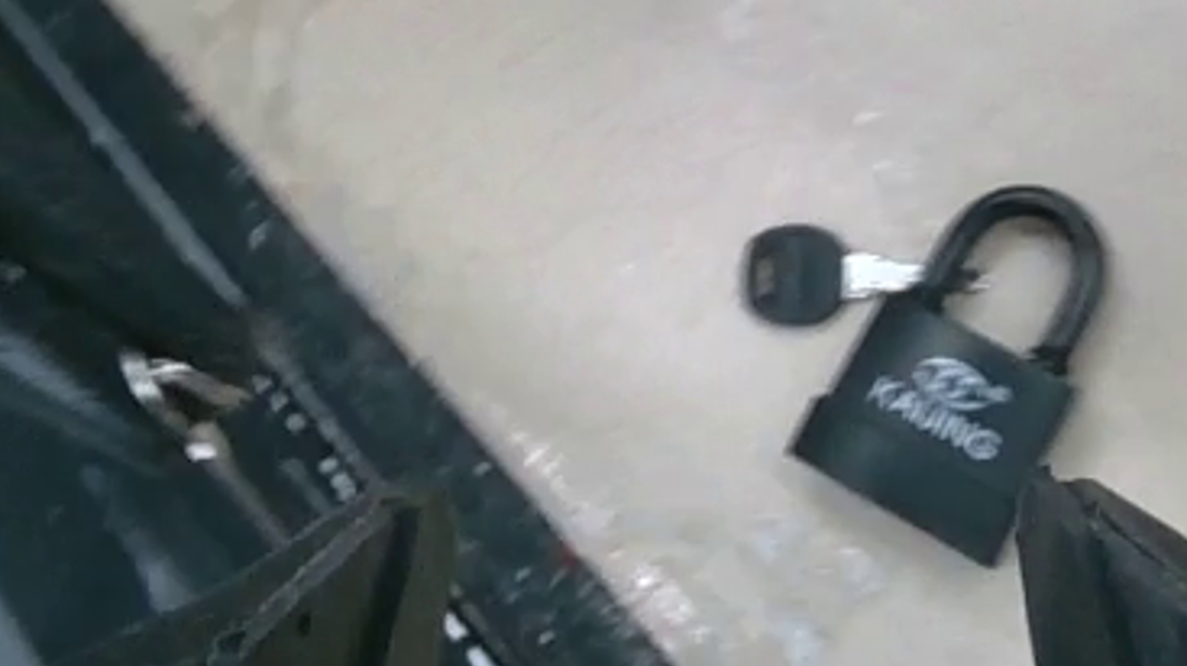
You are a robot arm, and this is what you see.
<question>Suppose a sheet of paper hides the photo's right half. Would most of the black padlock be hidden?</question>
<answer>Yes</answer>
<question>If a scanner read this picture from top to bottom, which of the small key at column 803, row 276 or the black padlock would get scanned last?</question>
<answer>The black padlock</answer>
